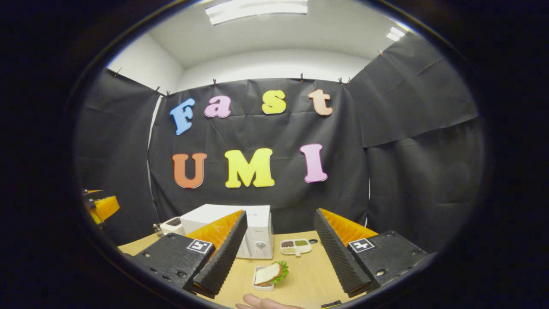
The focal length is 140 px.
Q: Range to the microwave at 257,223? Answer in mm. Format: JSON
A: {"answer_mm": 491}
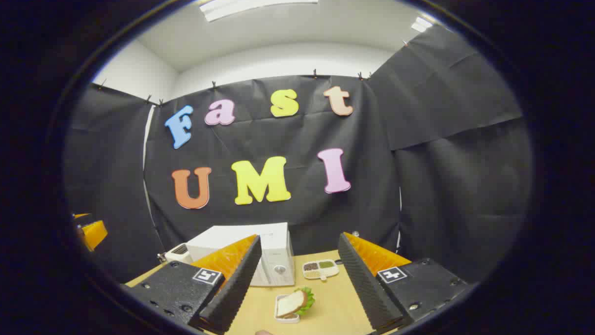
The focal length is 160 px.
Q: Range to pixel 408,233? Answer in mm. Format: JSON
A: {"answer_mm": 733}
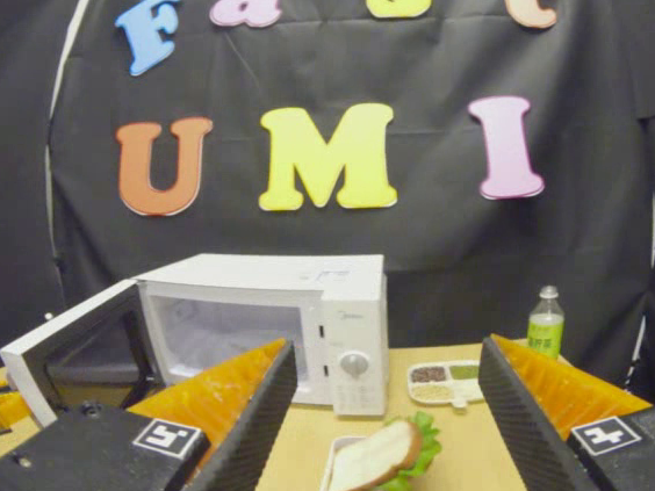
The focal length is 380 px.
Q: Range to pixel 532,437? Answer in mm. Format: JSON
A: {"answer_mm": 80}
